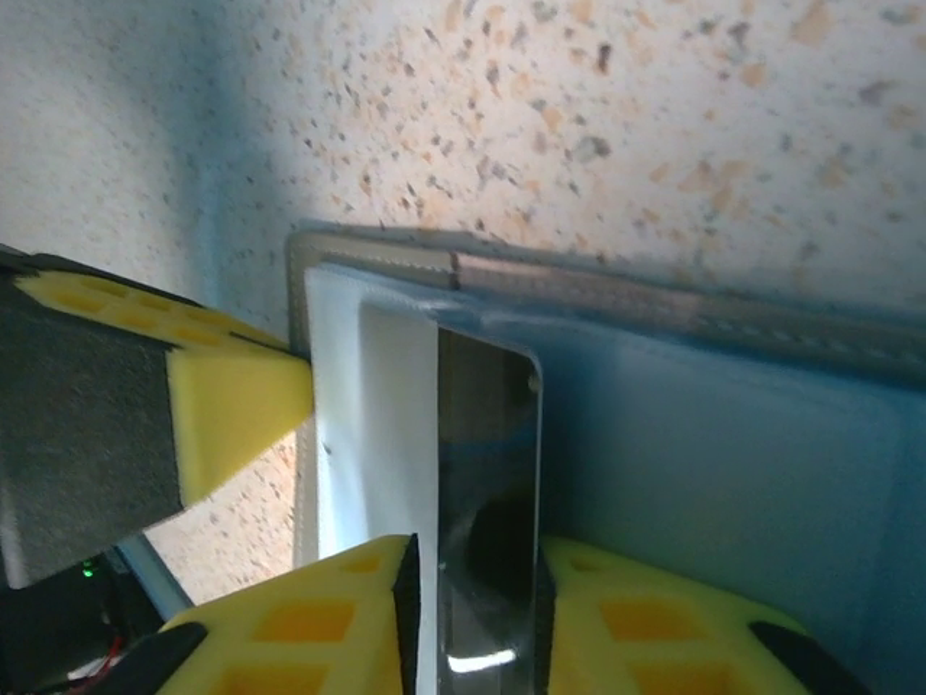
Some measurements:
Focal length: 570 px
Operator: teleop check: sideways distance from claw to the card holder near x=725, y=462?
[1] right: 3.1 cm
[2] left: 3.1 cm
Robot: [1] right: 3.1 cm
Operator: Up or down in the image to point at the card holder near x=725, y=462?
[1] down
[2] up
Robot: [2] up
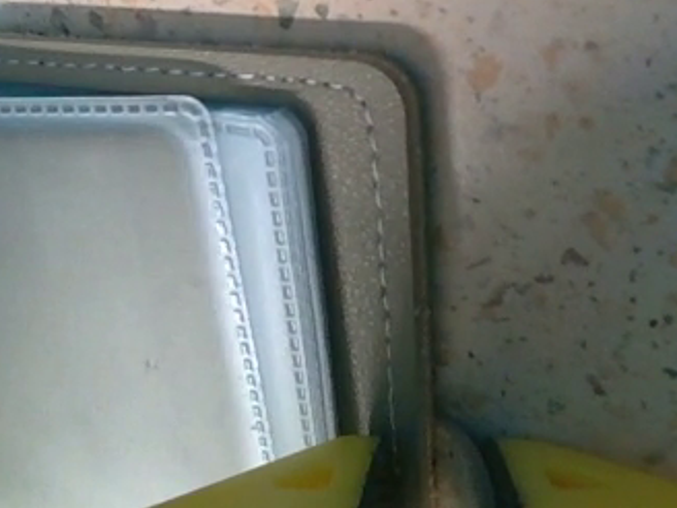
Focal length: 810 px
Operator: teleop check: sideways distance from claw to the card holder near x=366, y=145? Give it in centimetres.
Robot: left: 0.7 cm
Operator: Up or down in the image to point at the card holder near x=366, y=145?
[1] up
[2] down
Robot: [1] up
